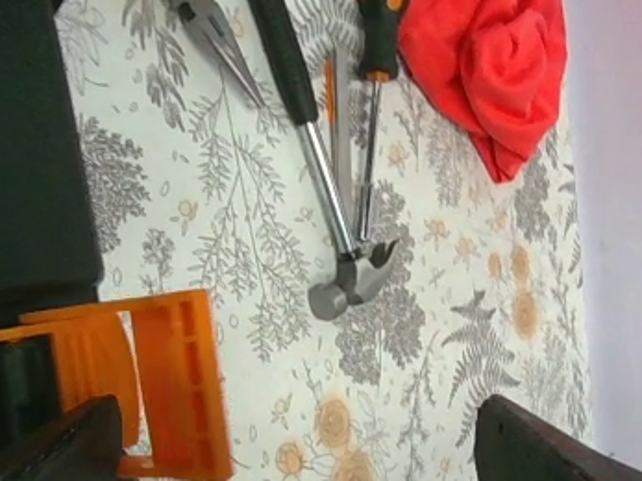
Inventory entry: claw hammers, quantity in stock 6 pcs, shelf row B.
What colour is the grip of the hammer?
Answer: The hammer's grip is black.
I'm wondering how far the surface at (283, 269) is from the orange latch at (161, 374). In cm, please. Answer in JSON.
Answer: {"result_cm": 26.0}
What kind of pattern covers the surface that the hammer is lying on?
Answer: Floral
Depth to the orange latch at (161, 374), please. In cm, please. Answer in JSON.
Answer: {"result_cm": 14.1}
How far back from the lens is the surface at (143, 348), in cm? Answer in JSON.
Answer: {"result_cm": 14.3}
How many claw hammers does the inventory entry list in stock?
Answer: 6 pcs
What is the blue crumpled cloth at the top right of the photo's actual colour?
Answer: Red
